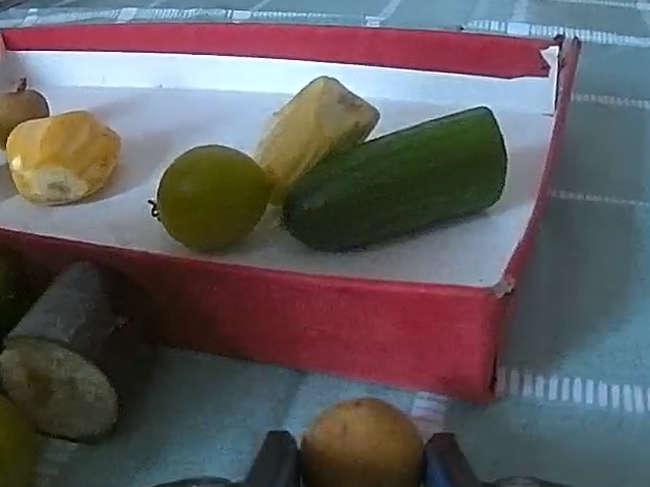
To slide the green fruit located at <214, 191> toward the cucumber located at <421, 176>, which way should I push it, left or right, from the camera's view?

right

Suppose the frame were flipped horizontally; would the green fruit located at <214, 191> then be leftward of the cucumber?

no

